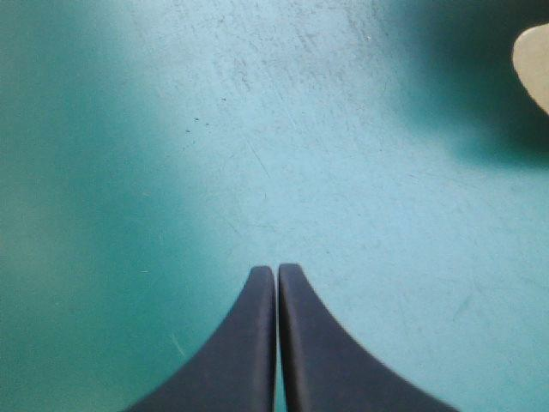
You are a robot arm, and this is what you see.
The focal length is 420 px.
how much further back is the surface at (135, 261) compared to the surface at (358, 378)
23.3 cm
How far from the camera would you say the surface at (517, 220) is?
30.5 cm
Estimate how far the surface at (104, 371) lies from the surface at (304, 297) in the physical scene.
22.3 cm
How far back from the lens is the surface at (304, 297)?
9.6 cm
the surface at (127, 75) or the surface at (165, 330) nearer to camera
The surface at (165, 330)
